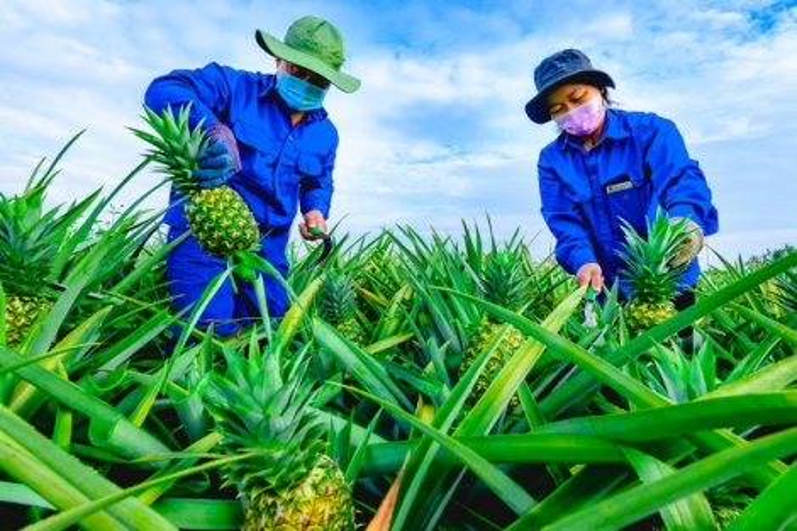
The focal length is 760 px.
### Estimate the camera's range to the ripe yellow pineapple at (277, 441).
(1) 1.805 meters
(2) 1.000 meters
2

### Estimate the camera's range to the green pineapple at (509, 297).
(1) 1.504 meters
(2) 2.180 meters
1

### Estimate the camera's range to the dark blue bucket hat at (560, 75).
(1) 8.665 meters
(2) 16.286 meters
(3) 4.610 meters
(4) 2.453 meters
4

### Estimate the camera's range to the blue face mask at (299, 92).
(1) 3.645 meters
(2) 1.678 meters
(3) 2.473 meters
3

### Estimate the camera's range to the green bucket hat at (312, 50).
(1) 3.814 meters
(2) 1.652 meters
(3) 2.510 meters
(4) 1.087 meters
3

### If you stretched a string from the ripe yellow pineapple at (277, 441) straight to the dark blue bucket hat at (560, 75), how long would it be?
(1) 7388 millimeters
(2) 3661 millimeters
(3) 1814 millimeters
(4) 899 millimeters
3

